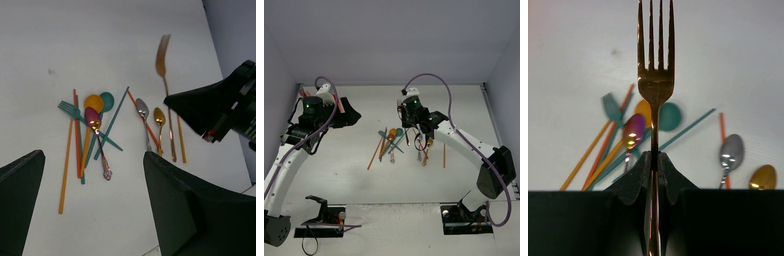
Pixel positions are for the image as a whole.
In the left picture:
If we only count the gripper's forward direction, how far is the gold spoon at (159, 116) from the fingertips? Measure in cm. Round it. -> ~29 cm
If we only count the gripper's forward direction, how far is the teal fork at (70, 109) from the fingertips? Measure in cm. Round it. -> ~23 cm
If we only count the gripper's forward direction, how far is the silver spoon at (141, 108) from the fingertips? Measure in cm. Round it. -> ~29 cm
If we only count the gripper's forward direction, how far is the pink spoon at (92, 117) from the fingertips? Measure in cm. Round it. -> ~22 cm
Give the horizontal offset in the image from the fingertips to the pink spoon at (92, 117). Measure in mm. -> left 14 mm
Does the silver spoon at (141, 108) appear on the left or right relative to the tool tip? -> right
